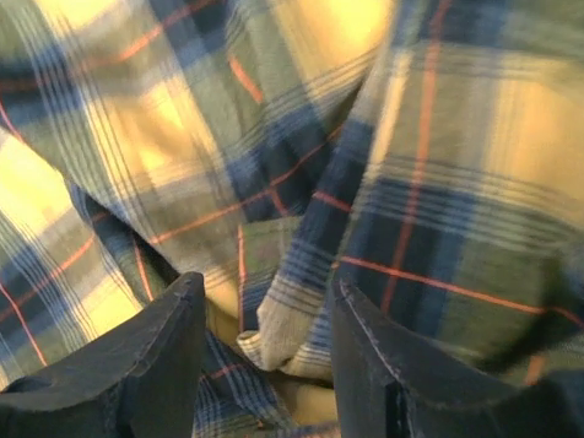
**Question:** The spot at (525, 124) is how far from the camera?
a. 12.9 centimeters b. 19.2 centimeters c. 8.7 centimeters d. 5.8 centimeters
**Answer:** b

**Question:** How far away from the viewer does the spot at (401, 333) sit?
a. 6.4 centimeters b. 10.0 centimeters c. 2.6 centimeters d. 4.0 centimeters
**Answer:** b

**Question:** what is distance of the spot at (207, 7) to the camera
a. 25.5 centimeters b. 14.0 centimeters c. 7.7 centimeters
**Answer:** a

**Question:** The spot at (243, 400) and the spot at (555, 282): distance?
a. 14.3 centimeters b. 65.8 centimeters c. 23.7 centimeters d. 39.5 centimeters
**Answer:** a

